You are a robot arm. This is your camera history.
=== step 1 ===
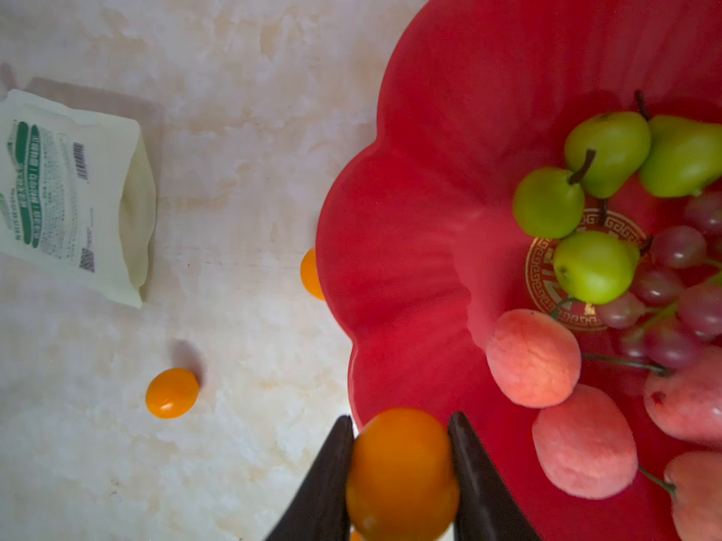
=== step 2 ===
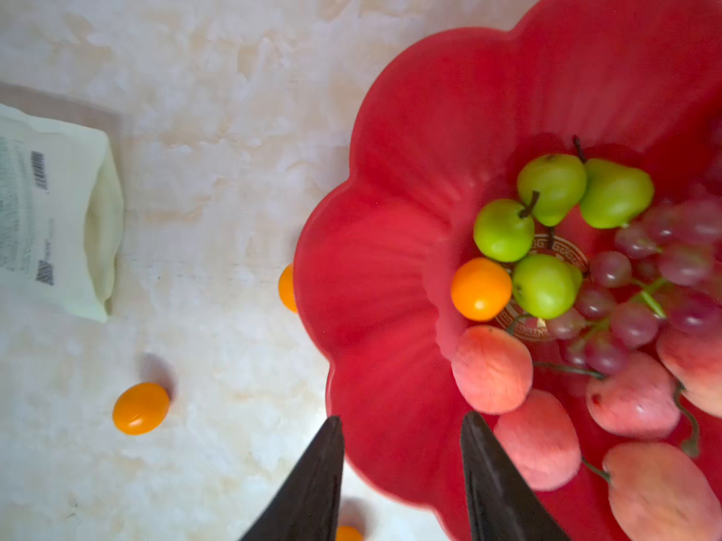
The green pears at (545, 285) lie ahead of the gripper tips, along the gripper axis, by 0.066 m.
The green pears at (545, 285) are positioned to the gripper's right.
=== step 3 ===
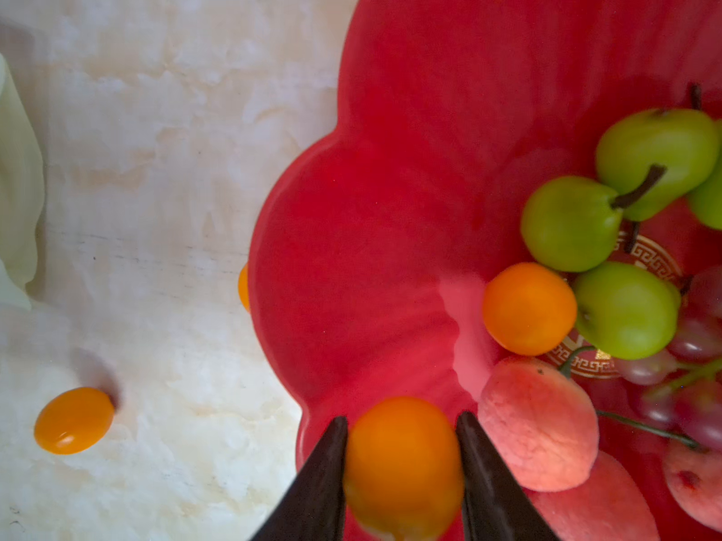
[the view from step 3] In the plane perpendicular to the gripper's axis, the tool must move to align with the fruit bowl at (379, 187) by 0.007 m to the left and 0.061 m up.
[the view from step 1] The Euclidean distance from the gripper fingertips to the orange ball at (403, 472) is 0.018 m.
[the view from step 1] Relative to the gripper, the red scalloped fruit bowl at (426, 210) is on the right.
